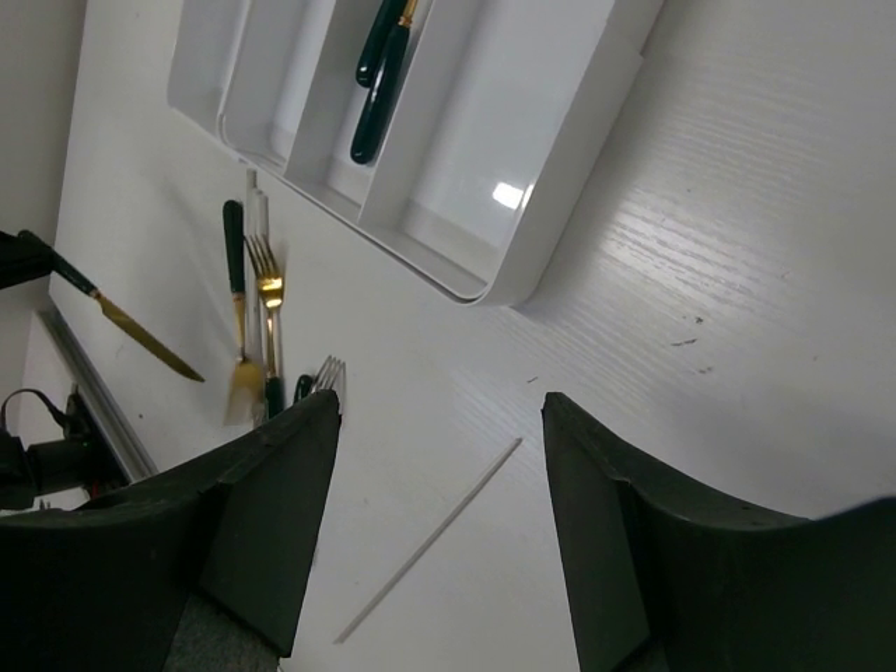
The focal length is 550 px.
Quick check: is the white tray located at (518,84) within 9 cm of the fingertips on the gripper, as the crow flies?
(A) Yes
(B) No
B
Compared to the white tray located at (518,84), is the gold fork located at (269,279) more to the left or to the right in this photo?
(A) right
(B) left
B
For the white tray located at (518,84) to reach the gold fork located at (269,279), which depth direction relative to the camera is needed: farther or closer?
(A) closer
(B) farther
B
With respect to the white tray located at (518,84), does the gold fork located at (269,279) appear down or up in the frame?
(A) up
(B) down
B
